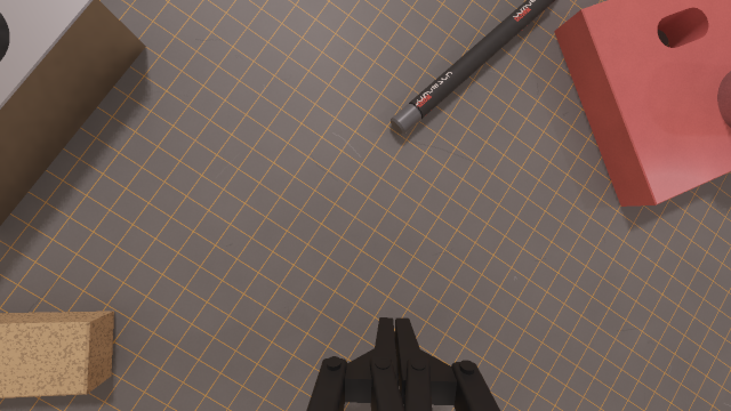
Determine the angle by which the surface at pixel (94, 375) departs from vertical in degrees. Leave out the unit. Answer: 0
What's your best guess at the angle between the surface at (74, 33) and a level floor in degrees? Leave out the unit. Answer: 90
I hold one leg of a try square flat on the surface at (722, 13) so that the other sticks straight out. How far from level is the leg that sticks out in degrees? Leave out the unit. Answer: 90
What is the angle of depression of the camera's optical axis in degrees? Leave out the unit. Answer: 82
